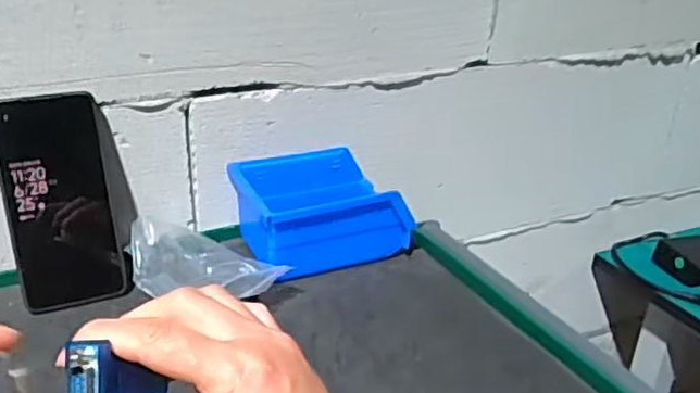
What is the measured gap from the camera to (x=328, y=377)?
0.466 m

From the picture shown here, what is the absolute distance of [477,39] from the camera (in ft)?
2.253

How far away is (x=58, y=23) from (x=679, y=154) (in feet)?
2.523

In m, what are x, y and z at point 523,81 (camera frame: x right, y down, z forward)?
(0.183, -0.121, 0.744)

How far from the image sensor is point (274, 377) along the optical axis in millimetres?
273

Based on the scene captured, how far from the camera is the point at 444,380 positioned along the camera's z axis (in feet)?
1.536

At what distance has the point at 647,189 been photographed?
0.911 m

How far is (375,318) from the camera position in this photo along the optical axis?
531 mm

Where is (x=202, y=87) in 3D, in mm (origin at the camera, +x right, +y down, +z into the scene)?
(-124, -91, 569)

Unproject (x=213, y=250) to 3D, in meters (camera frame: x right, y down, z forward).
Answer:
(-0.115, 0.045, 0.565)

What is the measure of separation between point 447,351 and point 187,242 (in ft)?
0.768

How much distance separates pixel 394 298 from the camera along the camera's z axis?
0.558 m

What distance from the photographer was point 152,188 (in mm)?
583

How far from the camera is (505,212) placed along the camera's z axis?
80.9 cm
